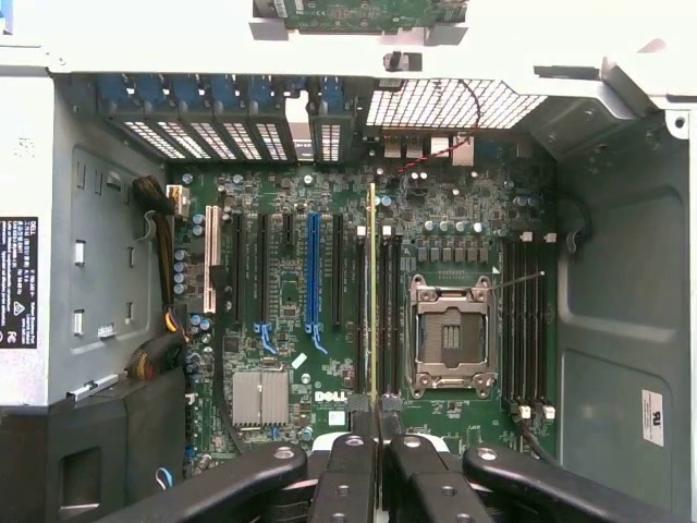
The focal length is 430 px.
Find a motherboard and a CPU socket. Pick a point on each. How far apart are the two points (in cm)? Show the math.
Motherboard: at (310, 283), depth ≈ 34.7 cm
CPU socket: at (451, 340), depth ≈ 35.8 cm
Offset in the image plane ≈ 12.6 cm
Depth offset = 35.8 - 34.7 = 1.1 cm
Distance = sqrt(offset in the image plane^2 + depth offset^2) = sqrt(12.6^2 + 1.1^2) = 12.6 cm
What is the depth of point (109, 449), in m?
0.229
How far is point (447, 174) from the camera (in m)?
0.363
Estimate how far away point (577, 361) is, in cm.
33.6
